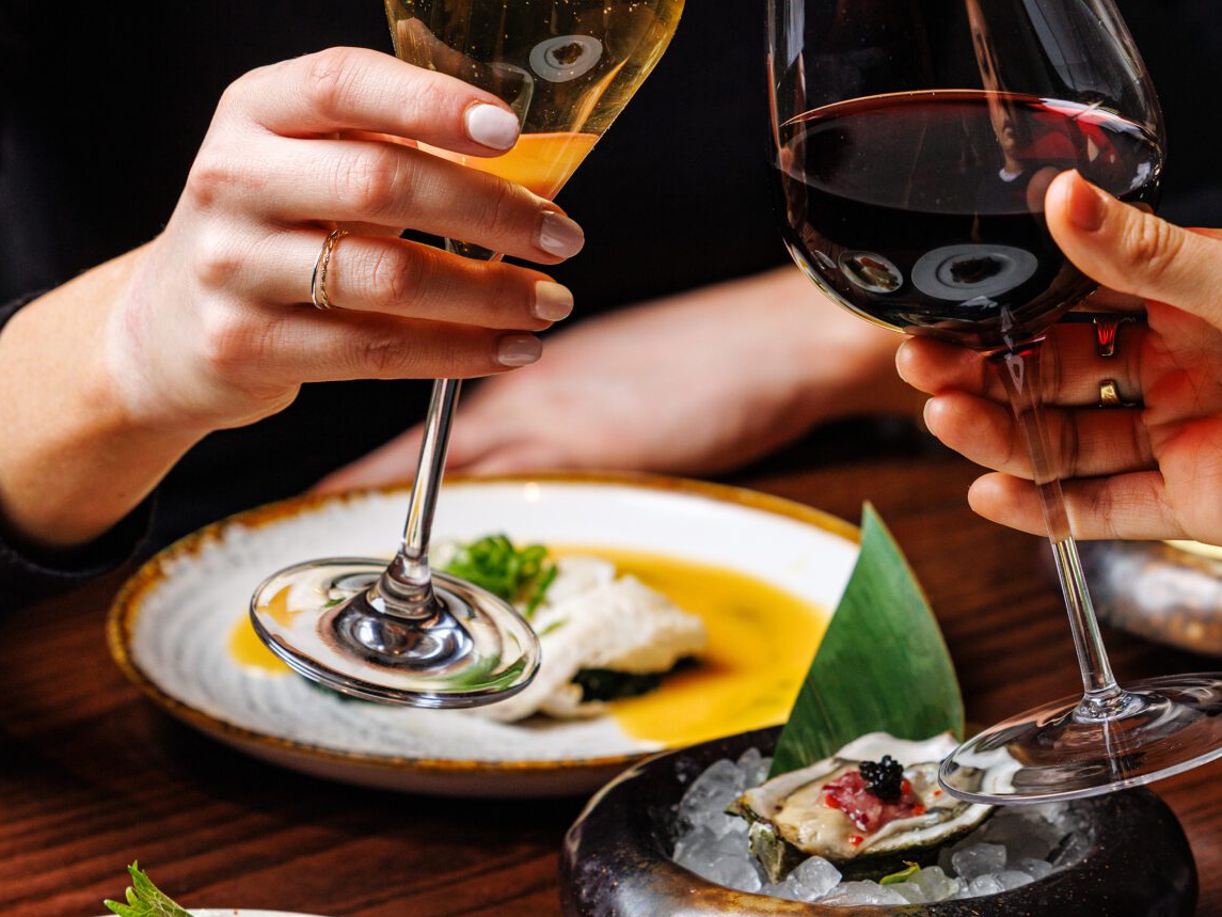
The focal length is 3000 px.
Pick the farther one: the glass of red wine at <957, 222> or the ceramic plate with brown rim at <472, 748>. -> The ceramic plate with brown rim is further.
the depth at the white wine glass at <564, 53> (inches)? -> I'd say 27.9 in.
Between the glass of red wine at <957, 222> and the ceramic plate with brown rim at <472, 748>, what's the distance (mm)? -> Best guess: 265 mm.
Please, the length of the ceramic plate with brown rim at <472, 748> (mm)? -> close to 234 mm
